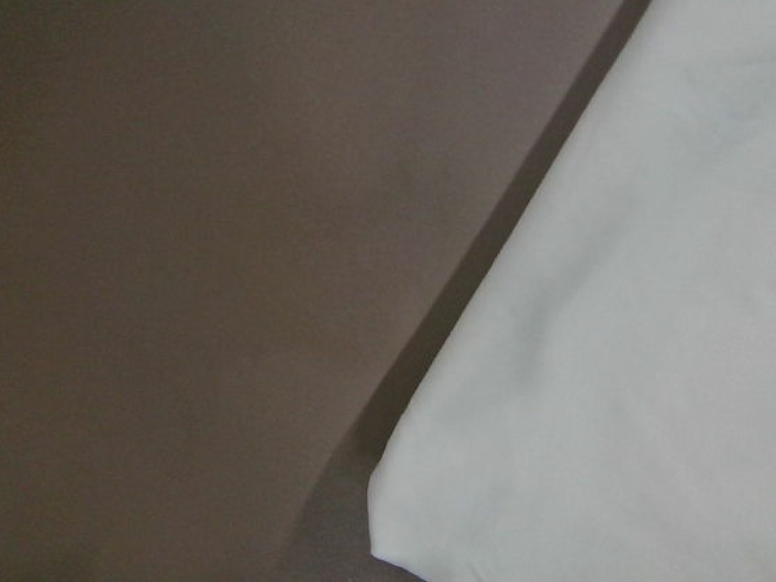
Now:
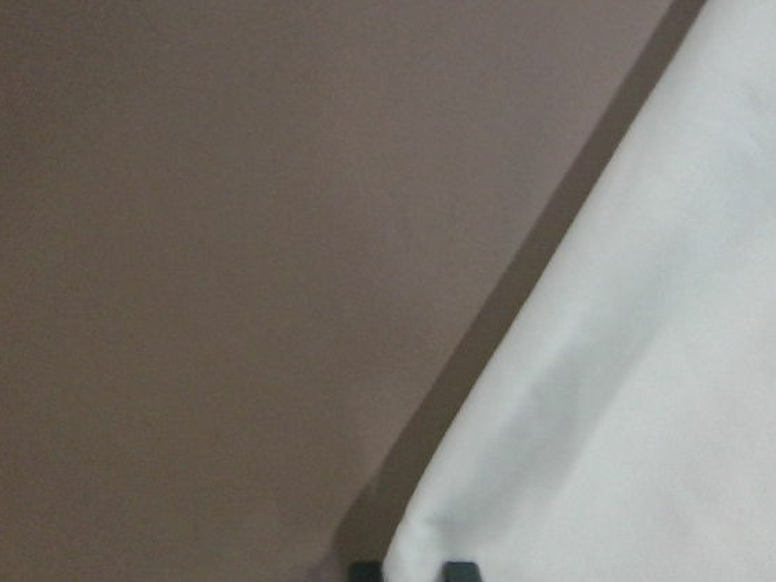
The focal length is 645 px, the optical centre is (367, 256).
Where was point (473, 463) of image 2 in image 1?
[458, 372]
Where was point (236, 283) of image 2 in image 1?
[266, 228]
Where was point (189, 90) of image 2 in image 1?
[225, 67]
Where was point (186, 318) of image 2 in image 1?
[226, 257]
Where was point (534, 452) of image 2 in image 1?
[507, 364]
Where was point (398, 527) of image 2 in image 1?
[398, 423]
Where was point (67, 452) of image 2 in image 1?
[131, 365]
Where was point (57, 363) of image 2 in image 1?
[121, 294]
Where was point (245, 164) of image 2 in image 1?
[273, 129]
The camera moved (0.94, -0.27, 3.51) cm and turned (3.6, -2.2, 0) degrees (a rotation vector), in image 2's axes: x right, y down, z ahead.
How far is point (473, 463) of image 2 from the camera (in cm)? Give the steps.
In image 1: (458, 372)
Lens distortion: small
Without the rotation = (458, 372) rotated by (-3.6, 2.2, 0) degrees = (485, 415)
Parallax in y = 415 - 463 = -48 px
Pixels from centre = 415 - 256 = 159 px
Depth = (focal length · move down - pixels from centre · move ahead) / parallax = (645 · (-0.27) - 159 · 3.51) / (-48) = (-174.15 - 558.09) / (-48) = -732.24 / (-48) = 15.3 cm
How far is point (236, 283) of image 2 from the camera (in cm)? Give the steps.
In image 1: (266, 228)
Lens distortion: small
Without the rotation = (266, 228) rotated by (-3.6, 2.2, 0) degrees = (291, 269)
Parallax in x = 291 - 236 = 55 px
Pixels from centre = 291 - 367 = -76 px
Depth = (focal length · move right - pixels from centre · move ahead) / parallax = (645 · 0.94 - (-76) · 3.51) / 55 = (606.3 - (-266.76)) / 55 = 873.06 / 55 = 15.9 cm
